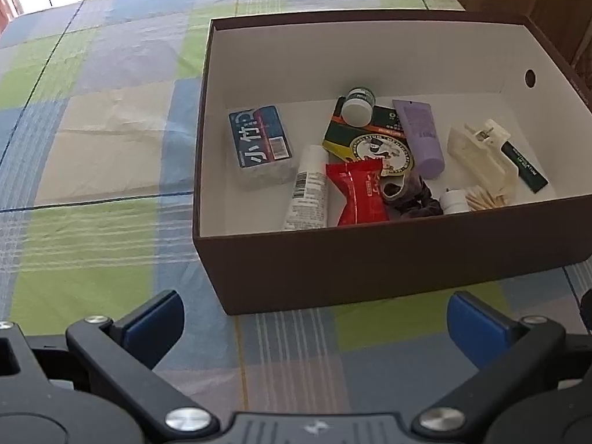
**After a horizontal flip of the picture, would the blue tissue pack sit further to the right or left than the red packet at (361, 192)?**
right

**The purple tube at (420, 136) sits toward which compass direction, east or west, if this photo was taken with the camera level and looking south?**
west

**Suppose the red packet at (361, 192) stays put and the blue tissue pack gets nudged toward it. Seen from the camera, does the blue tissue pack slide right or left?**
right

